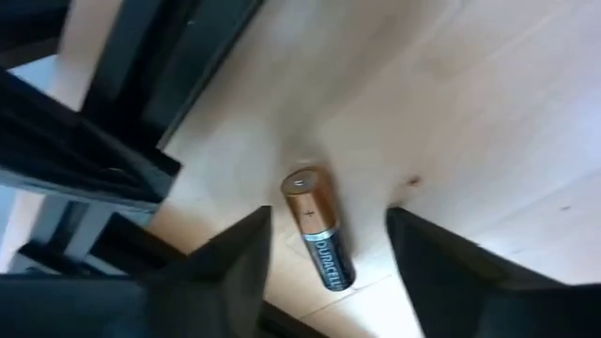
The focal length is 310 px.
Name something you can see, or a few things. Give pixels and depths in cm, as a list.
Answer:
- single battery (319,228): 9.6 cm

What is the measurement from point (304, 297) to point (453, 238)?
0.249 ft

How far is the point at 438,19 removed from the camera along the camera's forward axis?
6.4 centimetres

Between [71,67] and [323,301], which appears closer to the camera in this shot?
[71,67]

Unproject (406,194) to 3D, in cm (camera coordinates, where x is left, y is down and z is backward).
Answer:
(-3.1, 0.7, -9.3)

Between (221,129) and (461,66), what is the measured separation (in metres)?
0.064

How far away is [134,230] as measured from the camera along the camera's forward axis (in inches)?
4.62

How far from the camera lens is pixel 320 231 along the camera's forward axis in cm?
9.6

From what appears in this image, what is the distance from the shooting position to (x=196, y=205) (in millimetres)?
108

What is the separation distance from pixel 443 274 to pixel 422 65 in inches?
2.01

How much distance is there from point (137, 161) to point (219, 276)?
34 mm

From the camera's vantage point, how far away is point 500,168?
83 millimetres

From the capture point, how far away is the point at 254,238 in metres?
0.082

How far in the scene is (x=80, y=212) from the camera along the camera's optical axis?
0.314 ft

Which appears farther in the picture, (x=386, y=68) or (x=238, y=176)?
(x=238, y=176)

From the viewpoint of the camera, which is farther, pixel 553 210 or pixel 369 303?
pixel 369 303

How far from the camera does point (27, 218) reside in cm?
12.3

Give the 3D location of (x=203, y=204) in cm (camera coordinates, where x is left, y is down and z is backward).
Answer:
(3.5, 1.1, -10.7)
